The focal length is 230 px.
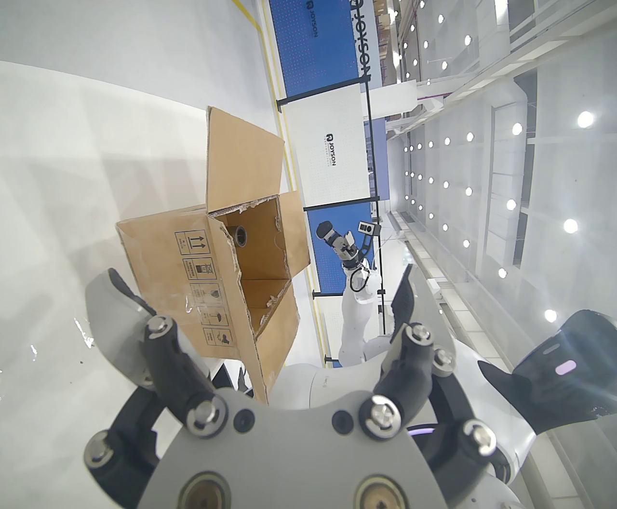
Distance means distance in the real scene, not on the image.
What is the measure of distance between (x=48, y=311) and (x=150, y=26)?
1642 millimetres

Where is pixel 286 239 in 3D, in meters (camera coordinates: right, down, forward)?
(-0.021, -0.051, 0.602)

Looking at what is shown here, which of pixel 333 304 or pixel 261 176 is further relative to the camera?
pixel 333 304

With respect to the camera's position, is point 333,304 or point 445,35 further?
point 445,35

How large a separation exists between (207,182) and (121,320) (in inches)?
8.86

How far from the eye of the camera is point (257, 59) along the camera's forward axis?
2.422m

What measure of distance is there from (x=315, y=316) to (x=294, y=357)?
1.130 meters

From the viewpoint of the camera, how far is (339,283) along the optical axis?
147.09 inches

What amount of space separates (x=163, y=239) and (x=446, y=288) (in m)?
7.430

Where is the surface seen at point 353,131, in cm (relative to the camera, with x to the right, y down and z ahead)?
(72.8, -157.1, 281.1)

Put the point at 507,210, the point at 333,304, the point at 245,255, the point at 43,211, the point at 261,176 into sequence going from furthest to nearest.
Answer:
the point at 507,210 → the point at 333,304 → the point at 245,255 → the point at 261,176 → the point at 43,211

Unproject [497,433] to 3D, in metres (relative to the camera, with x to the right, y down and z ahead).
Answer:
(0.368, 0.316, 0.380)

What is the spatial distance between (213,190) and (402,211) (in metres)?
8.449

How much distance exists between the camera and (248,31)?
88.87 inches

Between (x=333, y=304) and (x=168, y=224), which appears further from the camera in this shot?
(x=333, y=304)

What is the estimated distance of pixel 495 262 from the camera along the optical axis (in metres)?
5.017

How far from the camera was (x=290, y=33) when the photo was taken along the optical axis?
8.440ft

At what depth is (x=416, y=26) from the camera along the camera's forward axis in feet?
17.305

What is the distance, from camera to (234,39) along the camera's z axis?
1.974 metres

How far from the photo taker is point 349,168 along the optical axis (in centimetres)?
299.6

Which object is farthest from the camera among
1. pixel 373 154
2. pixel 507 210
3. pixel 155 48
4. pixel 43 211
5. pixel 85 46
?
pixel 507 210

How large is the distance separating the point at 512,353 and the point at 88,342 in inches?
256.77

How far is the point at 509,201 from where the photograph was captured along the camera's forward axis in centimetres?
451.1
